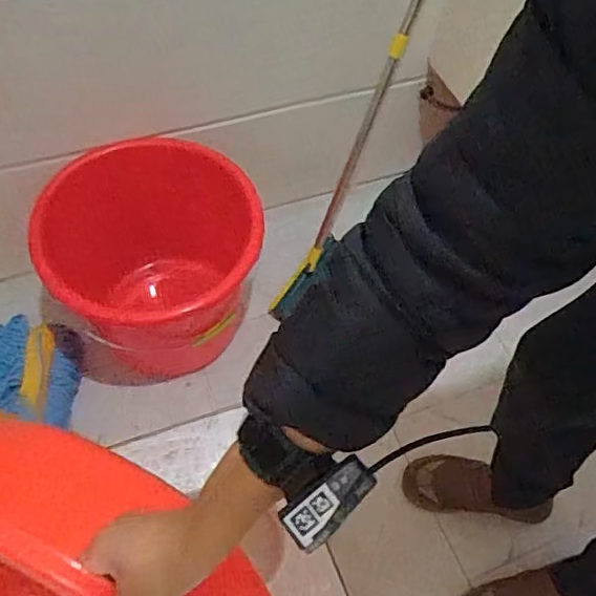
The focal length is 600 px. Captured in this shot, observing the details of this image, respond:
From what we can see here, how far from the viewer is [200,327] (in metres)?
1.00

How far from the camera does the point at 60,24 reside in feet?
2.78

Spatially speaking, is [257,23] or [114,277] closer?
[257,23]

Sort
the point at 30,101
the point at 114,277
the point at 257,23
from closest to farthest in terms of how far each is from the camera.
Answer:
the point at 30,101
the point at 257,23
the point at 114,277

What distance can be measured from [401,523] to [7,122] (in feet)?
3.11

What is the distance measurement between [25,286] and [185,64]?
1.814 feet

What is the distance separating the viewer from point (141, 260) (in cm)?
118.4

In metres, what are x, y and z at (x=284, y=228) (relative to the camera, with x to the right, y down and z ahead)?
(-0.029, -0.157, 1.339)

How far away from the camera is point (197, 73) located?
1.11 metres

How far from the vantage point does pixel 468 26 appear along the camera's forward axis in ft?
3.79

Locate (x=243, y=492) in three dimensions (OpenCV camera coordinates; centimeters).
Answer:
(-4.0, 14.3, 43.8)

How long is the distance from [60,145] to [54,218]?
5.31 inches

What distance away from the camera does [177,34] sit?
99.5 cm

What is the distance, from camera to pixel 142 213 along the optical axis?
1092 millimetres

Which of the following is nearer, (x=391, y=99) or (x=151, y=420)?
(x=151, y=420)

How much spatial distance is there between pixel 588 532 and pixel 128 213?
973 mm

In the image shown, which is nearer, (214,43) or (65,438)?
(65,438)

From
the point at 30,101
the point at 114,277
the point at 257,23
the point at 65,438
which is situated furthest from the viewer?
the point at 114,277

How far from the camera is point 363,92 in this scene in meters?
1.19

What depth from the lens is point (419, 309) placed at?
38.6 cm

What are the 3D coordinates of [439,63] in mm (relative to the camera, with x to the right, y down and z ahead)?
(286, -475, 1207)

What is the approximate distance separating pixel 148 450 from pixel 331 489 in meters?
0.74

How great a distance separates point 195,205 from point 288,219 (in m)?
0.29
